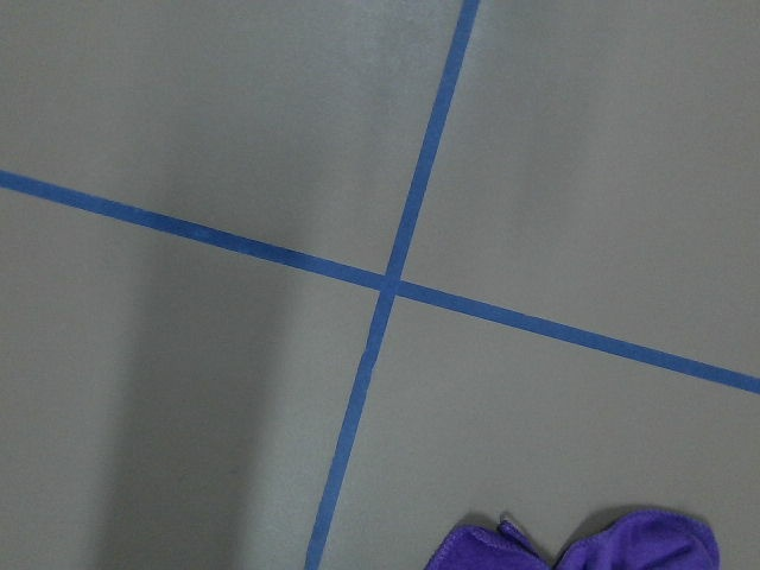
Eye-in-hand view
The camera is thirty-four centimetres above the table.
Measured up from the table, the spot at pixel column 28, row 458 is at zero centimetres.
